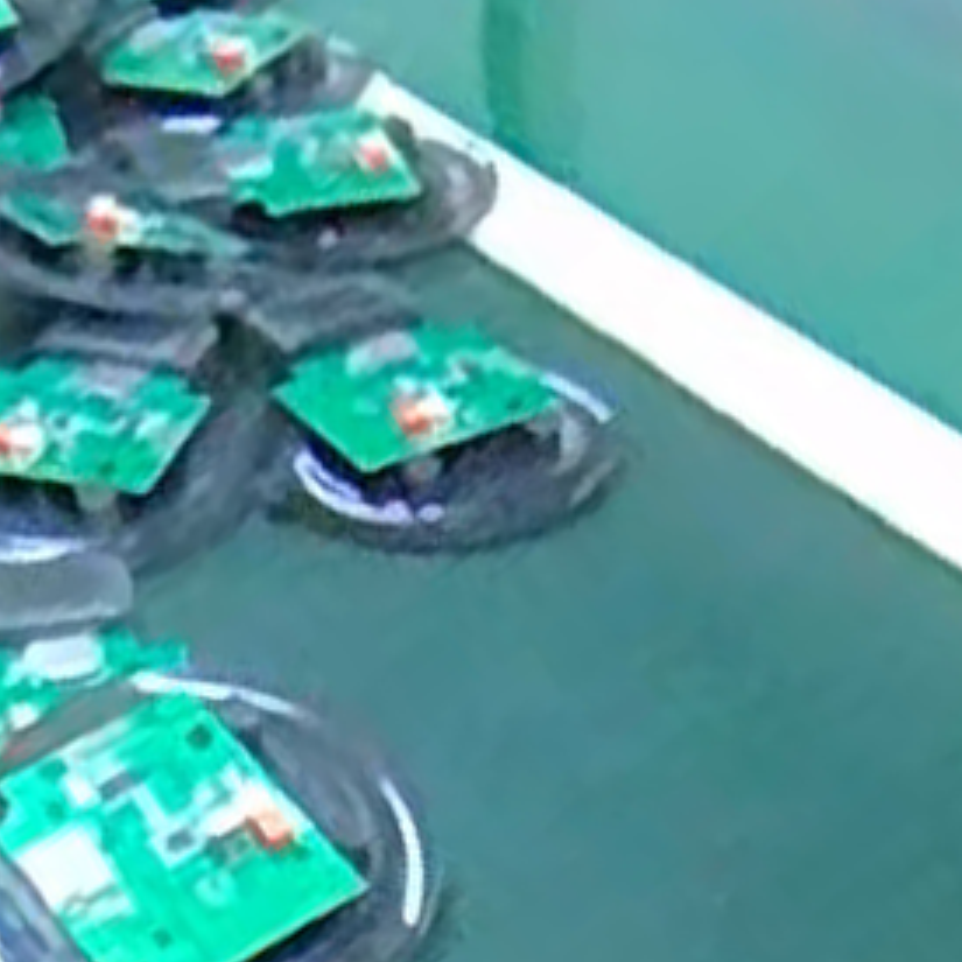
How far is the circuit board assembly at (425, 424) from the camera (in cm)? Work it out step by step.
Opposite edges: (277, 458), (619, 451)
Physical size ≈ 8.8 cm
Size in pixels = sqrt((619 - 277)^2 + (458 - 451)^2) = 342 px
Focal length ≈ 2600 px
Distance from the camera = focal length * physical size / size in pixels = 2600 * 8.8 / 342 = 66.9 cm
